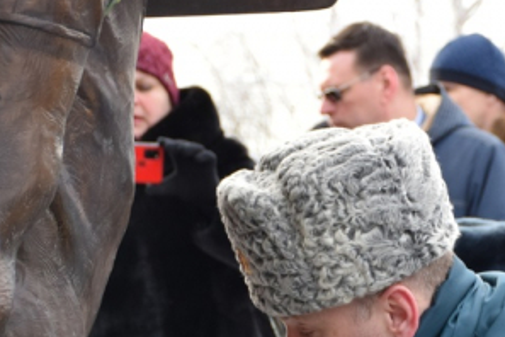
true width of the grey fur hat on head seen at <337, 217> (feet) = 0.7
